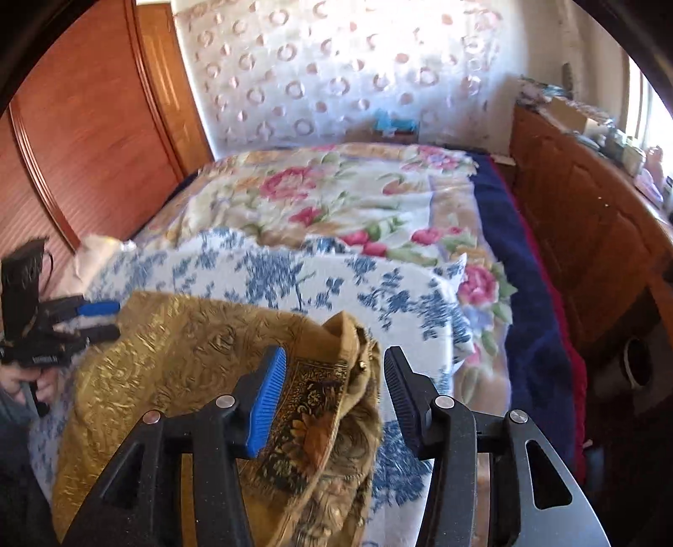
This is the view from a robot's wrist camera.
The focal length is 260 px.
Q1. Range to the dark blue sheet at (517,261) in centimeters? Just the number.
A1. 54.5

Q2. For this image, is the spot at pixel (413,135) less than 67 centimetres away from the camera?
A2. No.

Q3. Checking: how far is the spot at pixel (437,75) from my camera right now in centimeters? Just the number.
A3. 113.3

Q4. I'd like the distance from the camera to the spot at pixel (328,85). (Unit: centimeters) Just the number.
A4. 135.0

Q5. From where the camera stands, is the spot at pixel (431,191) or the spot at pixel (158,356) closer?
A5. spot at pixel (158,356)

